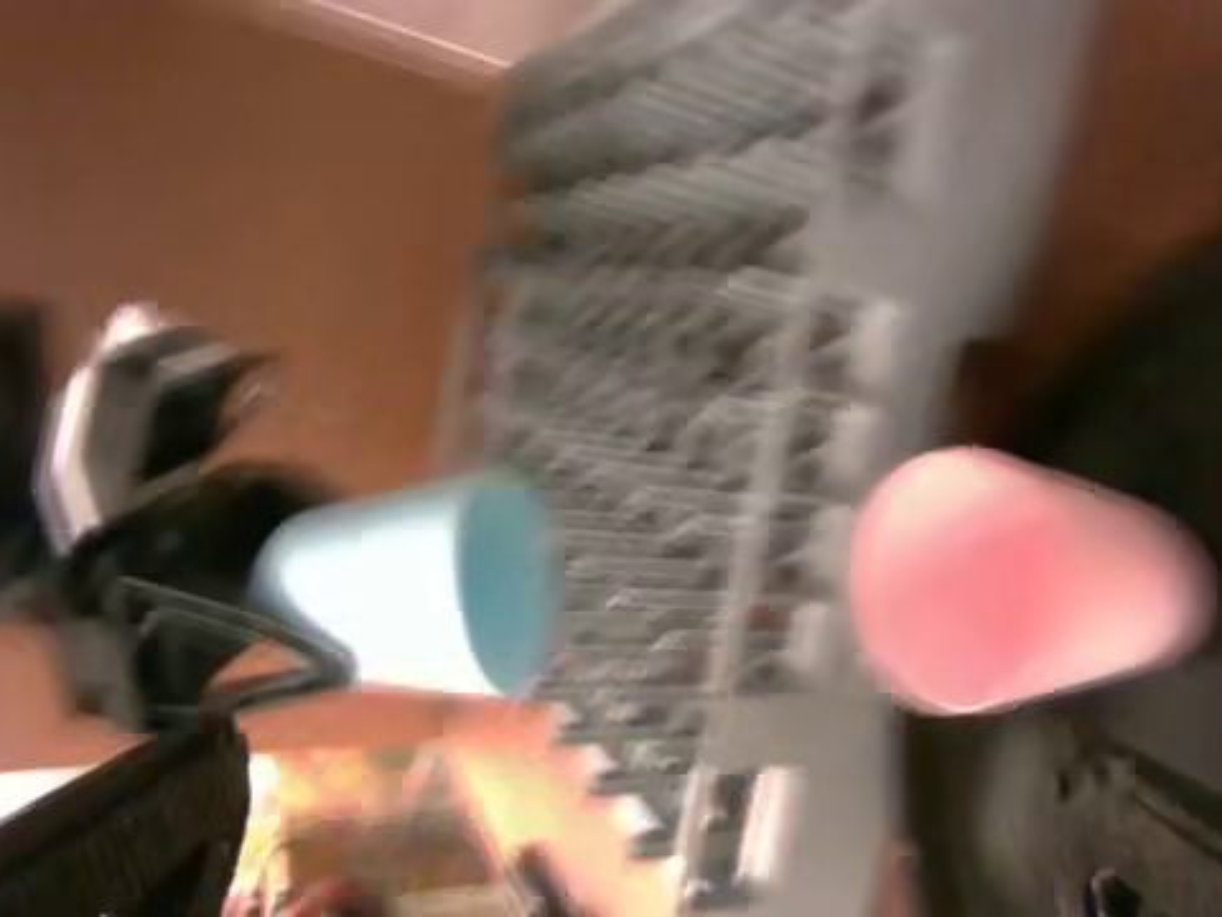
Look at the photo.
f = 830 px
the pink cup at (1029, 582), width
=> The pink cup at (1029, 582): about 7.0 cm.
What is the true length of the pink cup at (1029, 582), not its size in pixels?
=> Estimated 10.2 cm.
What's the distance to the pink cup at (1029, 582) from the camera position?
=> 22.8 cm from the camera.
